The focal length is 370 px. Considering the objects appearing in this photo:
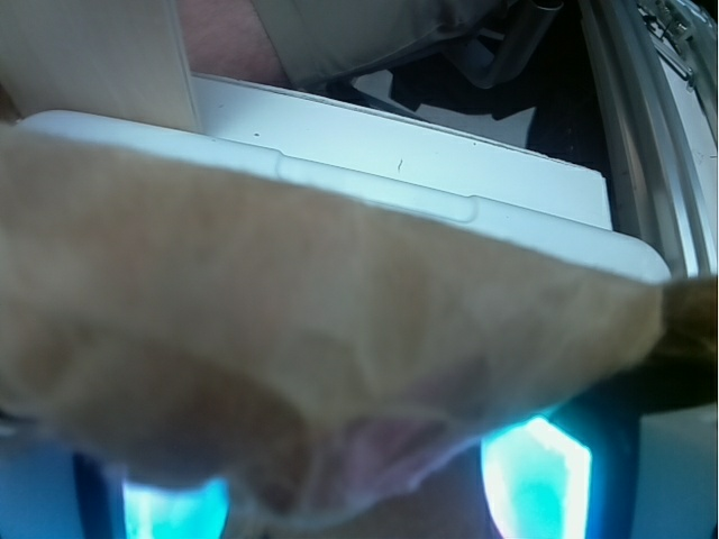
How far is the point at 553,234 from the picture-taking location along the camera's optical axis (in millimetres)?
160

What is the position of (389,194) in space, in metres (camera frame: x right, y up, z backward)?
(0.019, 0.033, -0.151)

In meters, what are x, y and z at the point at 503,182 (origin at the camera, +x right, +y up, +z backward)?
(0.076, 0.043, -0.171)

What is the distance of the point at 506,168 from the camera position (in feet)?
0.571

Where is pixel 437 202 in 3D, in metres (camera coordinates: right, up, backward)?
(0.040, 0.030, -0.154)

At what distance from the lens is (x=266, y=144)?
15.5 cm

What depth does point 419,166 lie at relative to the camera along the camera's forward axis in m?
0.165

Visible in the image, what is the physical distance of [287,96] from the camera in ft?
0.545

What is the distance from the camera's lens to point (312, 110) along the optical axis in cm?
16.6

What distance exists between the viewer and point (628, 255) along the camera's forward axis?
0.528 ft

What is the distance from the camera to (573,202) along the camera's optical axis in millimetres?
175

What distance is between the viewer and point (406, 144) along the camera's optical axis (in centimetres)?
16.8
